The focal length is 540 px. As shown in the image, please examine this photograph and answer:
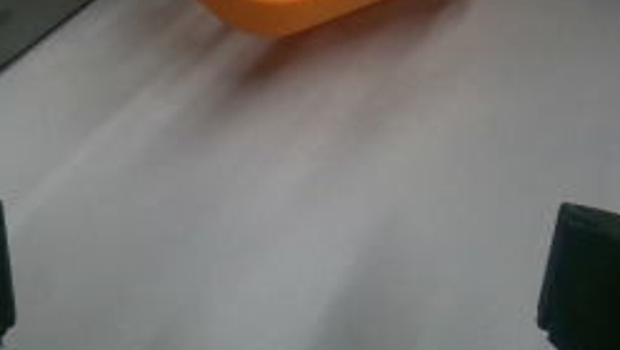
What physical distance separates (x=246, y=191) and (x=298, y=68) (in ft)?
0.19

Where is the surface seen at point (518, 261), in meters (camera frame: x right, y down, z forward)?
(0.062, 0.026, 0.175)

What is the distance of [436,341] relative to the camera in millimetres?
154

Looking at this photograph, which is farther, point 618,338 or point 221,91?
point 221,91

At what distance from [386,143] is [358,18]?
64 mm

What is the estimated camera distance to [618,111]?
0.23 m

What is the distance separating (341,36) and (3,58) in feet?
0.41

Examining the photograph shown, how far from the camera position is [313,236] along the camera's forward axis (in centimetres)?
16.4

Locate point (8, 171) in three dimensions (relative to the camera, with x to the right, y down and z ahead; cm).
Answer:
(-9.0, -0.1, 15.1)

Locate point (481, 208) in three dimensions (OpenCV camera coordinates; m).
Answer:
(0.054, 0.011, 0.184)

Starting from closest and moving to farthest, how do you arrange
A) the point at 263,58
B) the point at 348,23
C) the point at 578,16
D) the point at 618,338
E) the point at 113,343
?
the point at 618,338 < the point at 113,343 < the point at 263,58 < the point at 348,23 < the point at 578,16

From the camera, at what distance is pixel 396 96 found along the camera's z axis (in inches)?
8.09

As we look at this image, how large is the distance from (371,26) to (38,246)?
15.3 cm

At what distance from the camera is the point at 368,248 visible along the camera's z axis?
0.17 metres

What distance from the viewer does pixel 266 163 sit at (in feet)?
0.57

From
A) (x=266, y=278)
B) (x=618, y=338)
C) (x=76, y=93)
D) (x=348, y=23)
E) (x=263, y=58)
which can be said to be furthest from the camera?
(x=348, y=23)

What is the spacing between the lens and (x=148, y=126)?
0.17m

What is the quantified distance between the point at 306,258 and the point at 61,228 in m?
0.07

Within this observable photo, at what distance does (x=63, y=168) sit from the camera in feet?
0.51

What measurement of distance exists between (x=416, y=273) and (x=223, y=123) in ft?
0.25

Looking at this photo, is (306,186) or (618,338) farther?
(306,186)

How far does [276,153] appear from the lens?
0.584ft

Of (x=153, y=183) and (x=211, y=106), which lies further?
(x=211, y=106)
